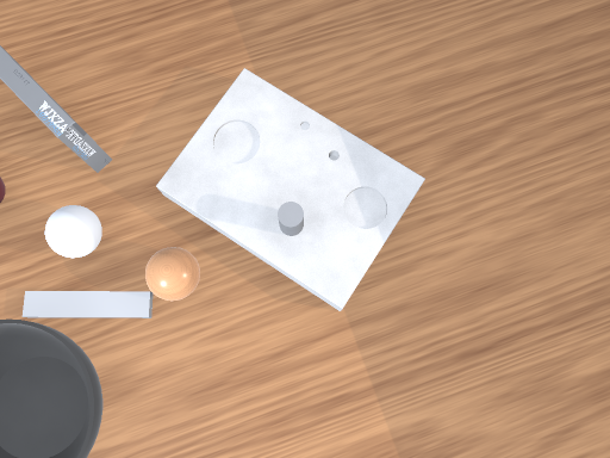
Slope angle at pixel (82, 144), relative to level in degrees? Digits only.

90

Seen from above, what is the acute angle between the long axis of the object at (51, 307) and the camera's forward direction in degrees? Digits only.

89

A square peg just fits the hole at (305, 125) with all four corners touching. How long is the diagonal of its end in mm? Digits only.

8

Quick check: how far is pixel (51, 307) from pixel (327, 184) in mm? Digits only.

244

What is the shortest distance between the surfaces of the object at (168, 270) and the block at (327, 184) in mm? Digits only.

29

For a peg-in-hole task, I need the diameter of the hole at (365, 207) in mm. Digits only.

35

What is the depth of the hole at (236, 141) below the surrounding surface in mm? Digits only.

3

